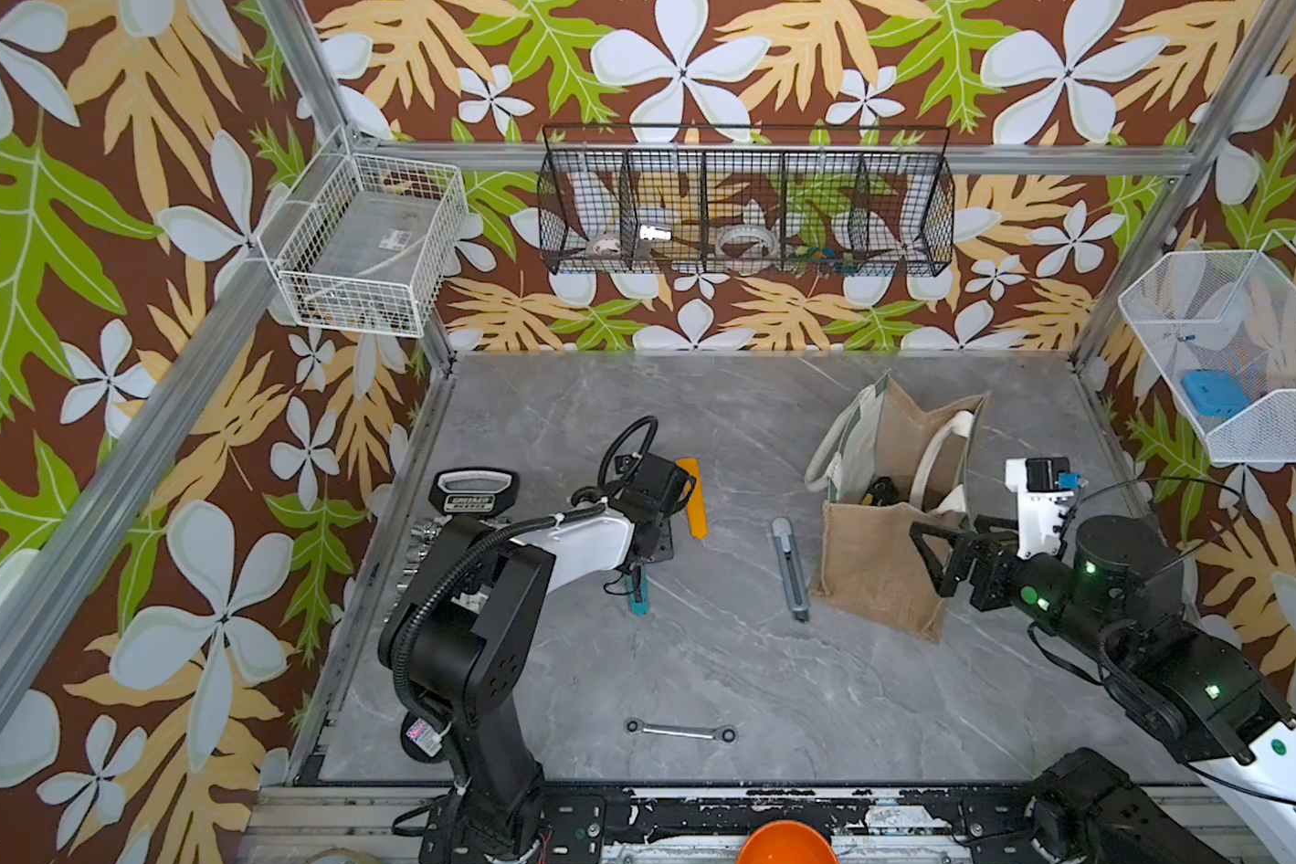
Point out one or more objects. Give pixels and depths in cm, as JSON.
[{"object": "black wire basket", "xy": [795, 201], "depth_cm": 98.2}, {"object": "white mesh basket", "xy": [1267, 364], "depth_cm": 83.1}, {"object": "black base rail", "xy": [979, 827], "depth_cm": 75.5}, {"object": "small silver wrench", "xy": [723, 733], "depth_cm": 82.1}, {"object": "white wire basket", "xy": [362, 242], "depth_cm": 86.1}, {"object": "blue object in basket", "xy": [1212, 393], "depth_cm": 82.4}]
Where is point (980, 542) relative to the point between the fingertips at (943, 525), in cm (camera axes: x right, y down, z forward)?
0.1, -0.1, -9.9
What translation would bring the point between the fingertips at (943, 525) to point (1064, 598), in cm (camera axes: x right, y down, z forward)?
6.2, 4.3, -12.7
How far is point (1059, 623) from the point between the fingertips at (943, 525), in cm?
15.9
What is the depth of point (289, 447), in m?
0.833
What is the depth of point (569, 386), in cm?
117.6
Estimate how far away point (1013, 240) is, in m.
1.079
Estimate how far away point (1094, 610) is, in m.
0.518
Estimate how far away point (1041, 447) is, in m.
1.102
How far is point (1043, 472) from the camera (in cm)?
58.7
